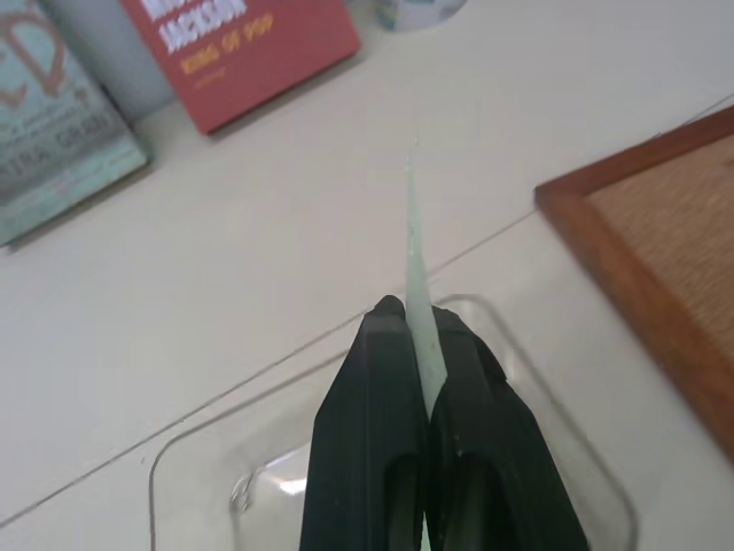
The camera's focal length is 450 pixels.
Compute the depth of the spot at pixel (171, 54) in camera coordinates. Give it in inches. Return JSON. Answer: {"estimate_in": 15}
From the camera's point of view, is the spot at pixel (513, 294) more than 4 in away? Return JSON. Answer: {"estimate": true}
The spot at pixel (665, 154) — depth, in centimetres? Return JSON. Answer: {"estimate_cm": 24}
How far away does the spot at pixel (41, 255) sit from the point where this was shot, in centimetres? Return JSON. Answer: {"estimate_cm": 41}
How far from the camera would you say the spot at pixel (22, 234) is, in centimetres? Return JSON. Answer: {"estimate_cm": 42}
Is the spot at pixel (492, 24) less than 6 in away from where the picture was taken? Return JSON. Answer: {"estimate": false}
